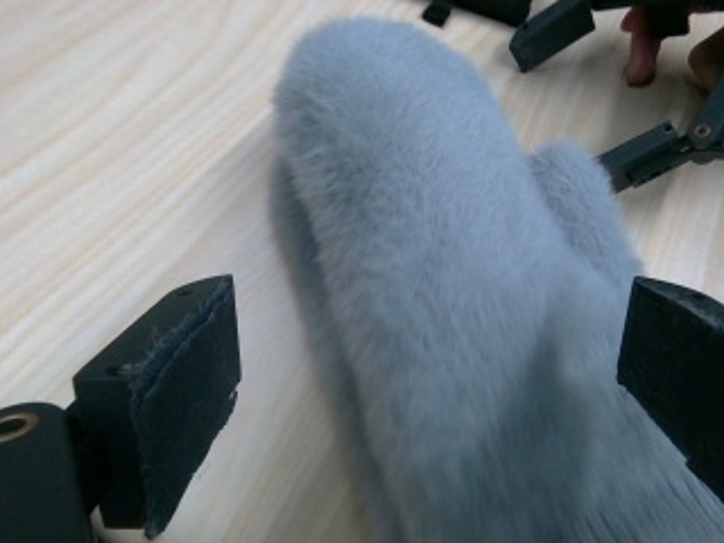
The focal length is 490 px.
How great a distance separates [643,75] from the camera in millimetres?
253

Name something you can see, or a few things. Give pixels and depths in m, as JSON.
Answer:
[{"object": "mitten", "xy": [451, 306], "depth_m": 0.135}]

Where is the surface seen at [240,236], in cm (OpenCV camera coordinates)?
(-4.6, -1.3, 19.2)

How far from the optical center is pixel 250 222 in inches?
7.69

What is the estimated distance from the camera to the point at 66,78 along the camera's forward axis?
0.221m

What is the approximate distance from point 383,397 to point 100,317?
0.104 m

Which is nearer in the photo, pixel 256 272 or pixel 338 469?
pixel 338 469

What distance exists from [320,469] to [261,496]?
1.9 centimetres

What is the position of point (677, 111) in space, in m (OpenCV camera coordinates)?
(0.170, -0.086, 0.254)

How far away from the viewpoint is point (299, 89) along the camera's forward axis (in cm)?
17.4

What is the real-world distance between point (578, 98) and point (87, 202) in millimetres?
235

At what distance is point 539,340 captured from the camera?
0.132 m

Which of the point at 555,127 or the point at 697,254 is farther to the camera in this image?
the point at 555,127

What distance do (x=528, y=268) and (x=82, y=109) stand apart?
0.194 m

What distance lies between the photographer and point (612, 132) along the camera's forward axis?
9.49 inches

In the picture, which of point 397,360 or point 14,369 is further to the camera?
point 14,369

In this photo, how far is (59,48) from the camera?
0.752 ft

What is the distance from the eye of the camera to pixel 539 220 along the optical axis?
0.161 metres
